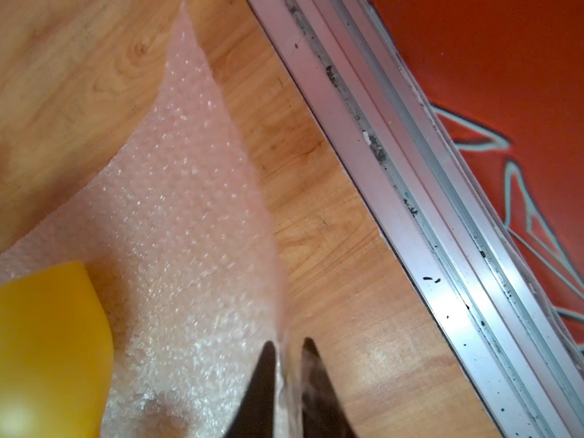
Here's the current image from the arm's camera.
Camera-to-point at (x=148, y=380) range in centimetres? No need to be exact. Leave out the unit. 20
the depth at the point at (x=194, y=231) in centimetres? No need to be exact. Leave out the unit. 19
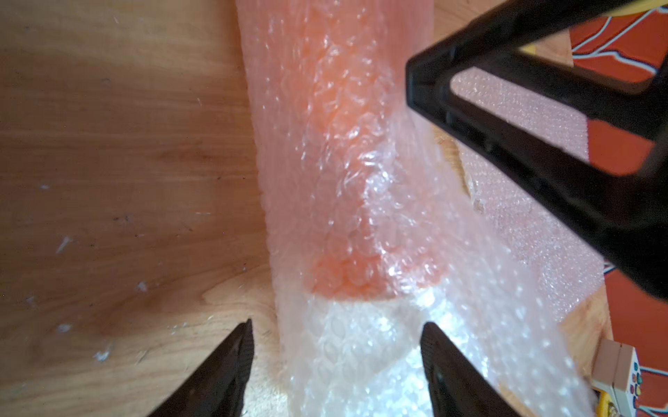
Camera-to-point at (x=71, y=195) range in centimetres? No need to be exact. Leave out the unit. 10
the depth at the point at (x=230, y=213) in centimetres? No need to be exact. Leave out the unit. 13
